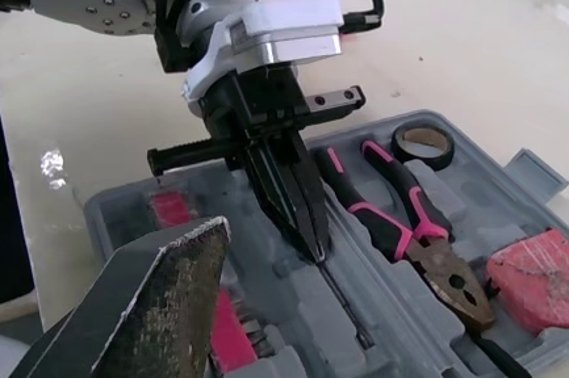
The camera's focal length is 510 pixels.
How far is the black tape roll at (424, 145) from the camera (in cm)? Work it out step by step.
True size: about 4.5 cm
Edge pixels: (391, 137), (454, 152)
Size in the image = sqrt((454 - 391)^2 + (152 - 137)^2) = 65 px
Distance from the camera = focal length * true size / size in the image = 510 * 4.5 / 65 = 35.3 cm
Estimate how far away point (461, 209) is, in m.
0.318
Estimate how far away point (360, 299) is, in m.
0.262
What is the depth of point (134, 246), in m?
0.075
